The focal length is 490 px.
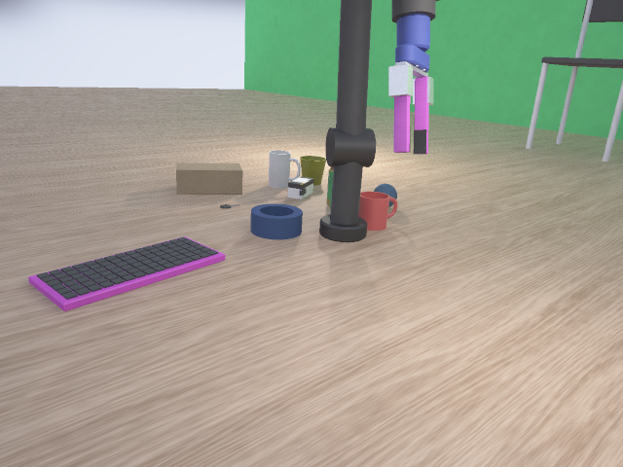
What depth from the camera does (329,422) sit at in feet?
1.724

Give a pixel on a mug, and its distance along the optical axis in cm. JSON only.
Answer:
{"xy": [376, 209], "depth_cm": 113.3}

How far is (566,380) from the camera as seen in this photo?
624mm

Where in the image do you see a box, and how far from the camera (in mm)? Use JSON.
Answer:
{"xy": [208, 178], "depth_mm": 1353}

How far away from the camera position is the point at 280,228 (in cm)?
104.6

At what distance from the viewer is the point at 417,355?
25.95 inches

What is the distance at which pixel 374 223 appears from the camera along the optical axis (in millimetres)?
1144

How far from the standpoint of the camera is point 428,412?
0.552 meters

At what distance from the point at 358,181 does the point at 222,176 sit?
473mm

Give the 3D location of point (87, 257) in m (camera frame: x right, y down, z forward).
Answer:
(-0.419, 0.044, 0.906)

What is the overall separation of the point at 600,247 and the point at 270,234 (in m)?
0.762

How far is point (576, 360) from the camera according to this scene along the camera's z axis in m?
0.671

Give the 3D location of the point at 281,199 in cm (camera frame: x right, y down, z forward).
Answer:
(-8.4, -9.4, 135.9)

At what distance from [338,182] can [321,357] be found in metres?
0.490

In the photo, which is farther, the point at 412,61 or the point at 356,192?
the point at 356,192

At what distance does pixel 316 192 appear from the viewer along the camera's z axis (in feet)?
4.804

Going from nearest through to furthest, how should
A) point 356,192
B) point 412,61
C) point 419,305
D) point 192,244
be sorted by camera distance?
point 412,61 → point 419,305 → point 192,244 → point 356,192

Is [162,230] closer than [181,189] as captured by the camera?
Yes

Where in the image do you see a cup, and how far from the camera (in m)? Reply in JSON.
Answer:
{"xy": [312, 167], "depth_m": 1.513}

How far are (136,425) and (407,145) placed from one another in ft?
1.598
